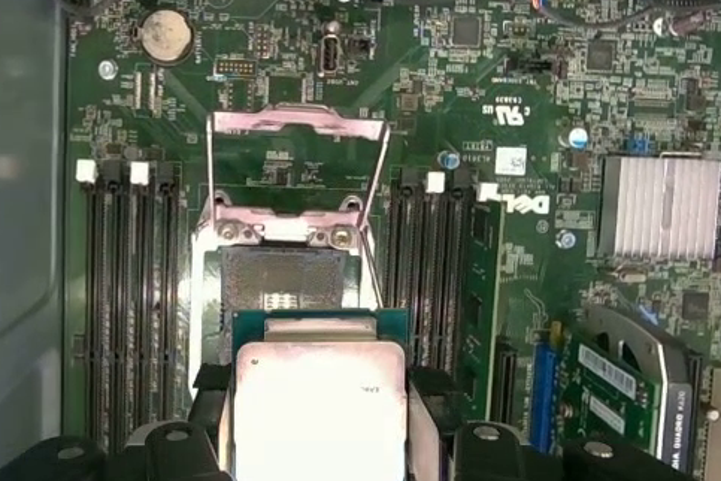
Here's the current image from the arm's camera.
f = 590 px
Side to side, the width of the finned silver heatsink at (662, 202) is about 4.6 centimeters.
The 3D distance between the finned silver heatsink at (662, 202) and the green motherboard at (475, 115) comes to 8.4 centimeters.
